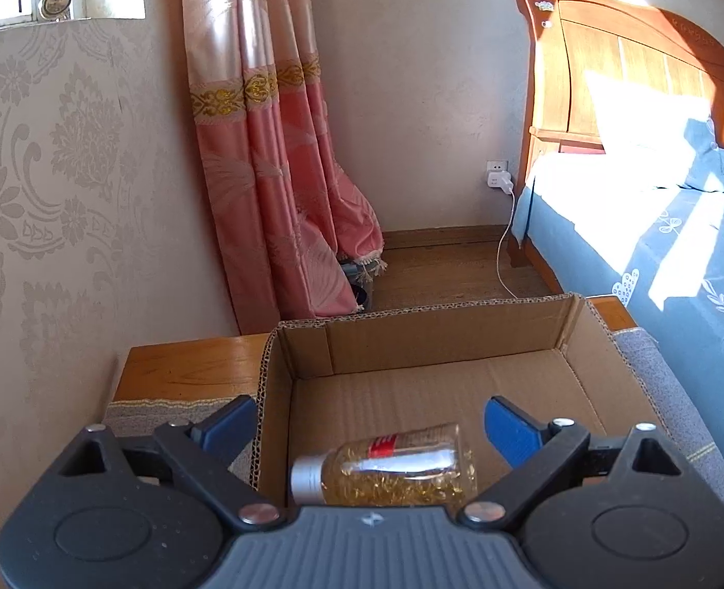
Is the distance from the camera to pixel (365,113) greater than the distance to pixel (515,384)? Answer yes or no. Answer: Yes.
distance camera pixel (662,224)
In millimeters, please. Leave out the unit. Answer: 733
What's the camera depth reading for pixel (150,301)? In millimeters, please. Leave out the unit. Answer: 462
